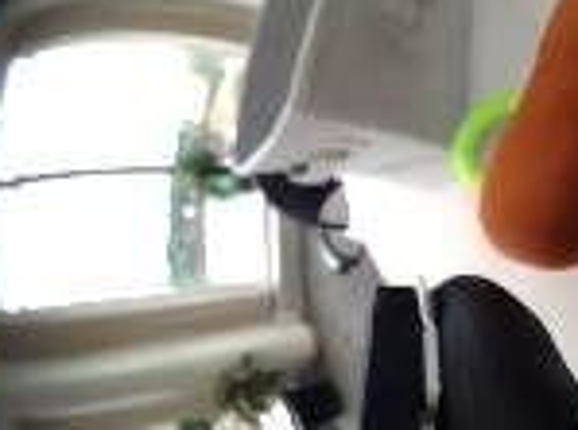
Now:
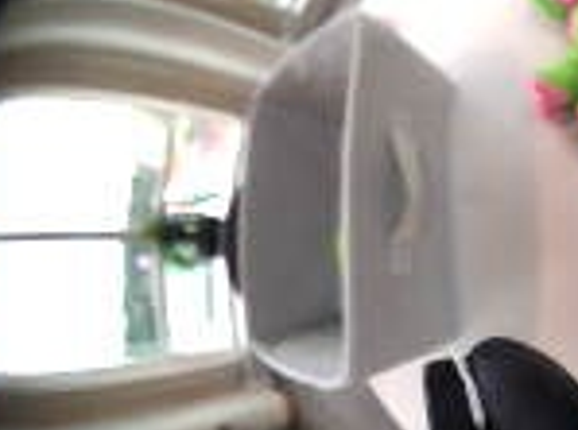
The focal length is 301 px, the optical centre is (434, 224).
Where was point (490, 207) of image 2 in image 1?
out of view
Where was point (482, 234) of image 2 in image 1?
[511, 29]
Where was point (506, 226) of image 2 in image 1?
[538, 12]
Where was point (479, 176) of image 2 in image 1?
out of view
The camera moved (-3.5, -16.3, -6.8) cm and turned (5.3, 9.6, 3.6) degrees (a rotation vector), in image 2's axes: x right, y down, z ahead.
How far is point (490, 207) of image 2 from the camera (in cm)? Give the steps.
Match in image 1: out of view, so can't triangulate
Estimated depth ≈ 31.6 cm
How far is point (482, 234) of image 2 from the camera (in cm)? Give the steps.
Match in image 1: (511, 29)
Lens distortion: too large to triangulate
Estimated depth ≈ 32.1 cm
